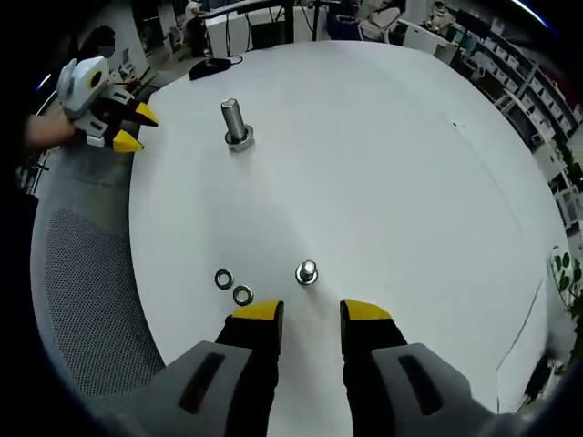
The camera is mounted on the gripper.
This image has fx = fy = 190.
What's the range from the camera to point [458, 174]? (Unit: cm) Looks like 22.1 cm.
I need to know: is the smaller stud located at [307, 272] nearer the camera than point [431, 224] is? Yes.
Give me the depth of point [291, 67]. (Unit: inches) Somewhere near 12.9 in.
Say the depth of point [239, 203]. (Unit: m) Somewhere near 0.196 m.
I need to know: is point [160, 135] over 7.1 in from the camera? Yes.
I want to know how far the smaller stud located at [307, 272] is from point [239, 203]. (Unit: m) Approximately 0.101 m.
